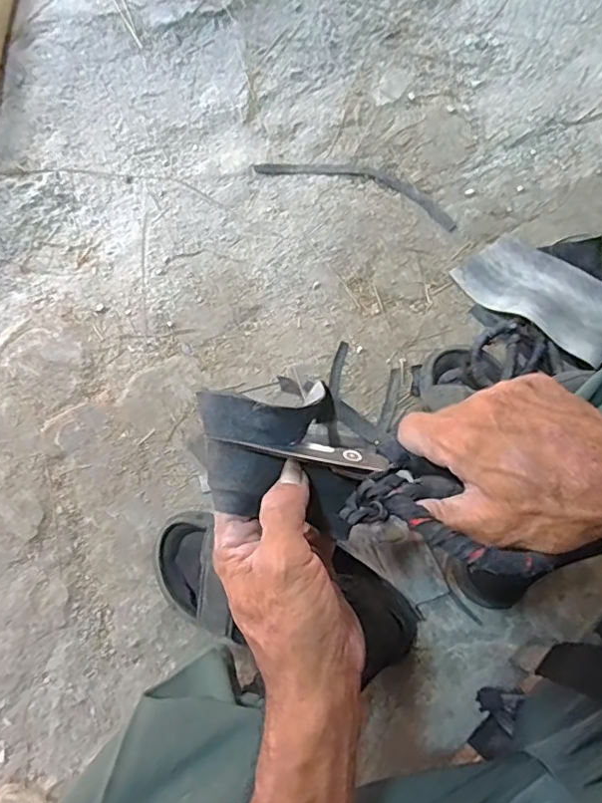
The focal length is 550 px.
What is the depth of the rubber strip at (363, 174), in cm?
72.0
